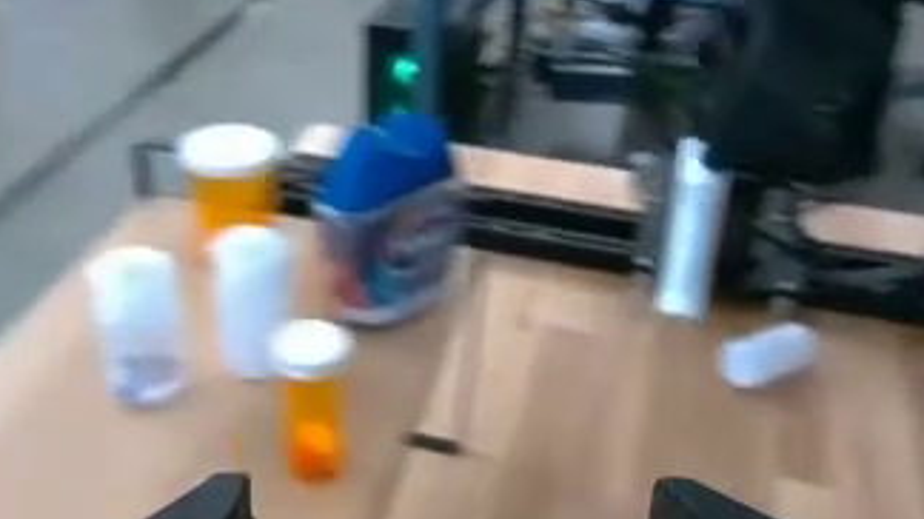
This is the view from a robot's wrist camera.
Query: On the screen, to get to the small orange bottle at <312, 343>, which vertical direction does the white bottle at <249, 252> need to take?
Result: Down
Query: Is the white bottle at <249, 252> over 2 centimeters across? Yes or no?
Result: Yes
